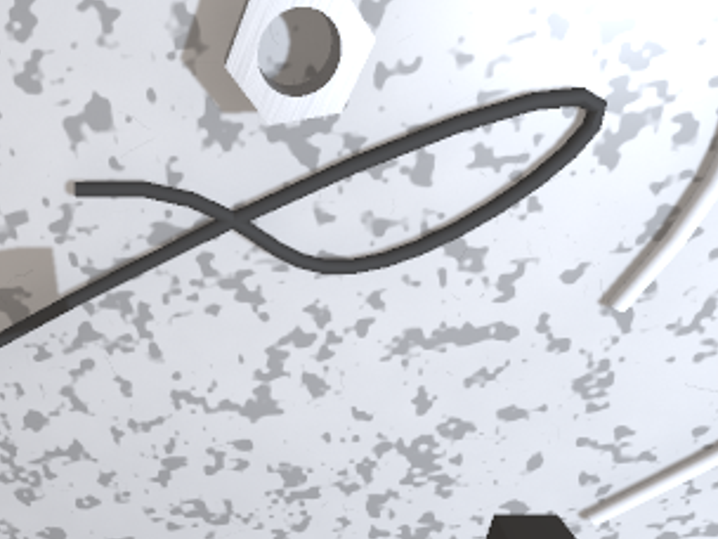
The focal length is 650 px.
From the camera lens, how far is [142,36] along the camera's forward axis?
0.572 feet

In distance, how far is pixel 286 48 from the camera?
184mm

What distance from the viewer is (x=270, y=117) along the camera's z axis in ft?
0.570

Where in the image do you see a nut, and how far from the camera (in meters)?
(336, 67), 0.174 meters

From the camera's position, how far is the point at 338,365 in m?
0.231

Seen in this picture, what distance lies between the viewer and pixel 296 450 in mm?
244

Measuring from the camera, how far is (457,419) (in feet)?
0.819

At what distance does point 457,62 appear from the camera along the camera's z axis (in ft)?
0.643
